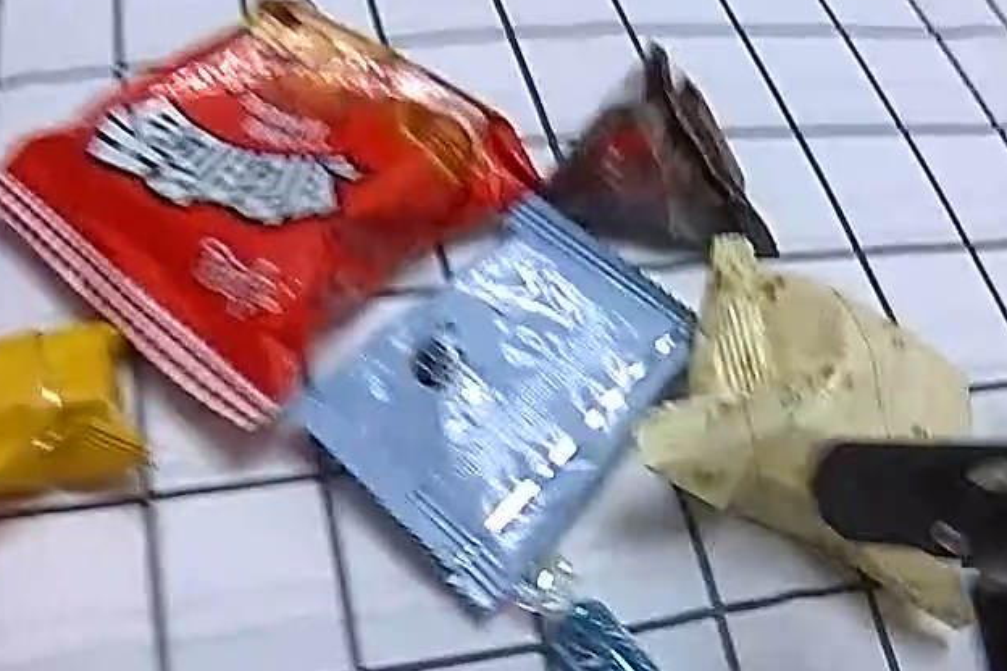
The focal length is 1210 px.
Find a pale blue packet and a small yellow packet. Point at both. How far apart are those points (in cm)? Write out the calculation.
Pale blue packet: at (484, 415), depth ≈ 25.5 cm
Small yellow packet: at (0, 415), depth ≈ 24.0 cm
Difference across the image ≈ 10.0 cm
Depth difference = 25.5 - 24.0 = 1.5 cm
Total distance = √(difference across the image² + depth difference²) = √(10.0² + 1.5²) = 10.1 cm
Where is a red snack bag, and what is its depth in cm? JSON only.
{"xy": [234, 195], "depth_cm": 26.6}
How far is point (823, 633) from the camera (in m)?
0.252
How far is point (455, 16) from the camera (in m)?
0.349
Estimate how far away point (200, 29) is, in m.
0.339
